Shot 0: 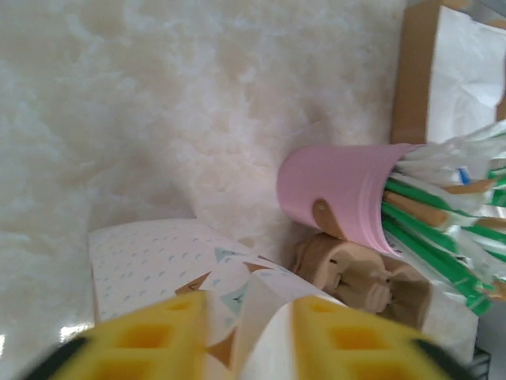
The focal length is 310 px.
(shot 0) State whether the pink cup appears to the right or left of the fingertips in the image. Right
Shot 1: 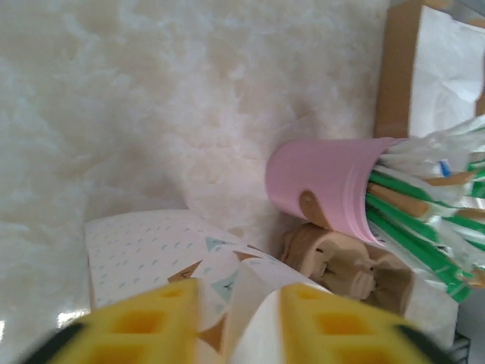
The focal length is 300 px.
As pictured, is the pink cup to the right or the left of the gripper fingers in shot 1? Right
